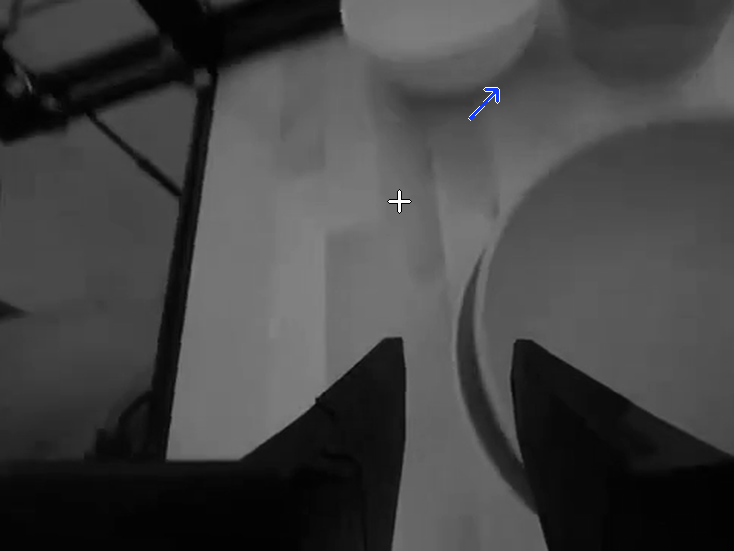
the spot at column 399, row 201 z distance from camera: 0.361 metres
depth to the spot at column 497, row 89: 0.372 metres
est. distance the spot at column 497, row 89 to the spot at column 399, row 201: 0.116 metres
